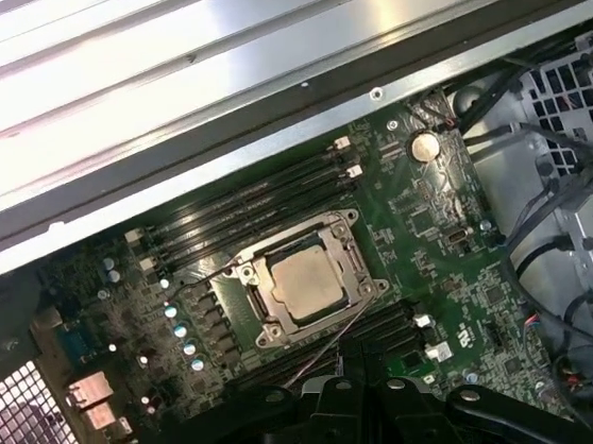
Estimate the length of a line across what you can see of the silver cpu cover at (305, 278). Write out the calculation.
Real span: about 8.3 cm
Edges: (251, 303), (360, 254)
Span in pixels = sqrt((360 - 251)^2 + (303 - 254)^2) = 120 px
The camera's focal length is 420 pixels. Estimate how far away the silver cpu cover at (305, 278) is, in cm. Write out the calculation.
Depth = focal length * real span / span in pixels = 420 * 8.3 / 120 = 29.1 cm
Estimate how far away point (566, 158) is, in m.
0.302
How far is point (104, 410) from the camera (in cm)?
26.1
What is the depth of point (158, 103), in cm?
30.4
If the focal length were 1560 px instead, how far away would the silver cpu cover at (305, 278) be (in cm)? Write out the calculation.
Depth = focal length * real span / span in pixels = 1560 * 8.3 / 120 = 107.9 cm
